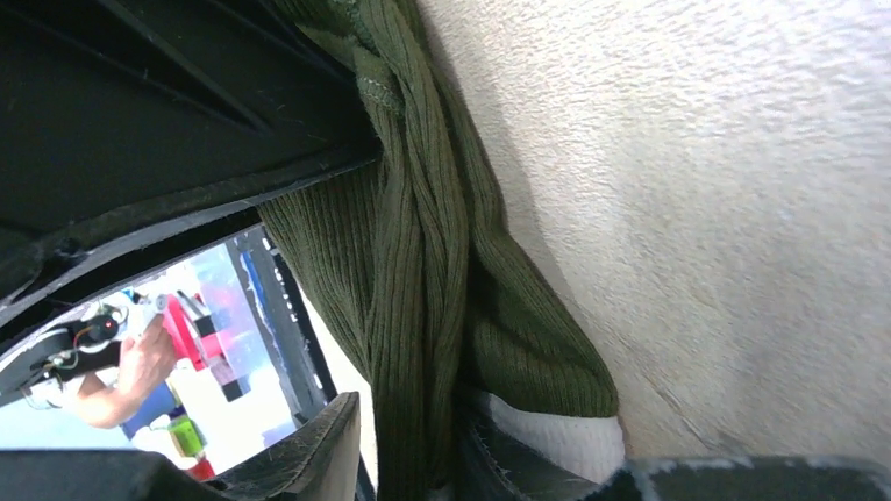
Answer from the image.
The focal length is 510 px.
How far does the camera sit from the green cloth seen at column 440, row 308?
a) 4.3 inches
b) 6.8 inches
c) 10.7 inches
a) 4.3 inches
How far left or right of the fingertips is the green cloth seen at column 440, row 308 (inches)?
Right 0.4 inches
